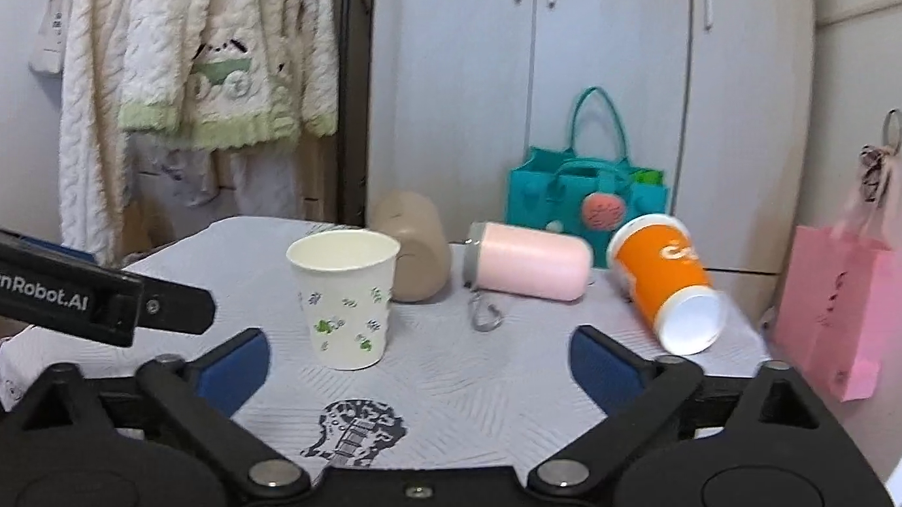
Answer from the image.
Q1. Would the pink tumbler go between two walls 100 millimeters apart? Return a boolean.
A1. true

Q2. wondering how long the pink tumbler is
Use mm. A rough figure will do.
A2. 113 millimeters

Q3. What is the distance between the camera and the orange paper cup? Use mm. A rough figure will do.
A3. 389 millimeters

